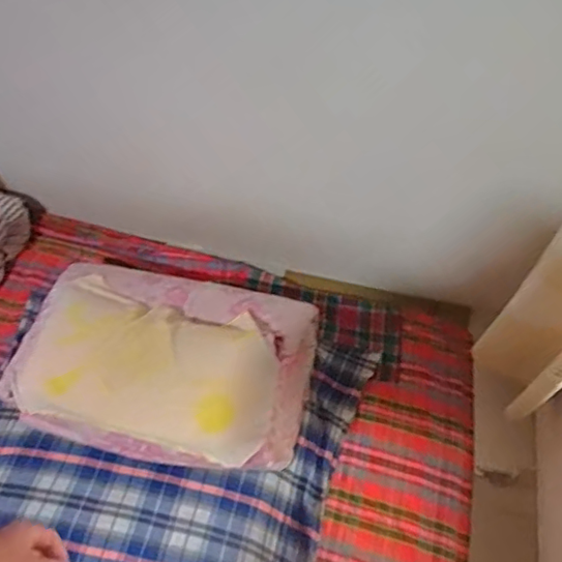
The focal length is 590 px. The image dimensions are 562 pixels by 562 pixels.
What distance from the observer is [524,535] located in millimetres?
1471

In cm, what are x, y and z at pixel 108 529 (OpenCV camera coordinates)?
(-42.4, 60.8, 148.5)

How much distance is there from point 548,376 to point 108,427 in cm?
101.2

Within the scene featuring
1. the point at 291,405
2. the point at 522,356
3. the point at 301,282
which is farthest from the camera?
the point at 301,282

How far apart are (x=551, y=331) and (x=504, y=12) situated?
0.89m

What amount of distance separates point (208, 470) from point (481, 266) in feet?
3.14

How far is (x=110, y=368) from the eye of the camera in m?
1.45

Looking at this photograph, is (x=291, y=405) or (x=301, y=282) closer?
(x=291, y=405)

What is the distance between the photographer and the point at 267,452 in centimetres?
140.1

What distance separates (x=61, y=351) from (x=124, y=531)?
1.534ft

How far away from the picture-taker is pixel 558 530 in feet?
4.70

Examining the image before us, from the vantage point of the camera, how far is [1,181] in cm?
201.3

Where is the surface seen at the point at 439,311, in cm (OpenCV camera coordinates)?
(48.3, 9.1, 182.5)

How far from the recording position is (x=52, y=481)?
61.19 inches

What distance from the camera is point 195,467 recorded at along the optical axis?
151.3cm

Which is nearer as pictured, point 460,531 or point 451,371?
point 460,531

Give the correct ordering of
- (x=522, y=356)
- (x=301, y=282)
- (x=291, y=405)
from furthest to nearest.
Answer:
(x=301, y=282) → (x=291, y=405) → (x=522, y=356)

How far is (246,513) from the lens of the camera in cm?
149.3

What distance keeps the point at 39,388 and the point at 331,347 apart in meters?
0.78

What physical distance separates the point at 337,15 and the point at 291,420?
3.443ft

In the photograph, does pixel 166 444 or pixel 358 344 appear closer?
pixel 166 444

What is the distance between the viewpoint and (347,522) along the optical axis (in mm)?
1465

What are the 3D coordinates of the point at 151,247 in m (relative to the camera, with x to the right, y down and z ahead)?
(-0.427, -0.110, 1.955)
